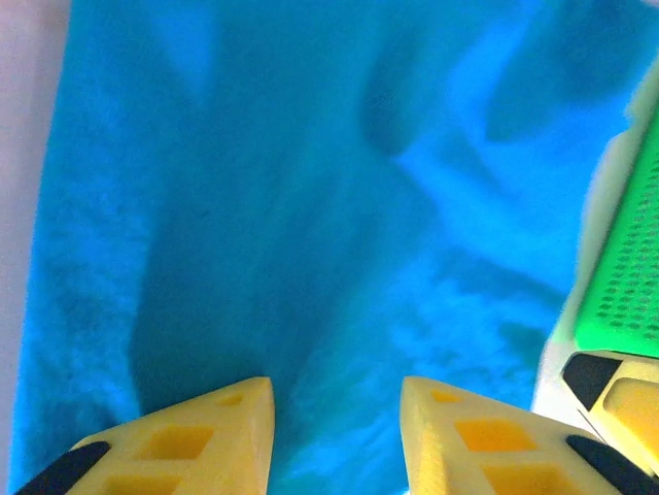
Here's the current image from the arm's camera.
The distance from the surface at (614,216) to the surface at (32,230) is 16.9 inches.
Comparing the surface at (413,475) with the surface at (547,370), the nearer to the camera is the surface at (413,475).
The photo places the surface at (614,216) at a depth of 14.4 inches.
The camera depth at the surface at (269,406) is 3.5 inches.
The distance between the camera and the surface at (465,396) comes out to 3.1 inches.
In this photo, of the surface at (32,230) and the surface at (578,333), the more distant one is the surface at (578,333).
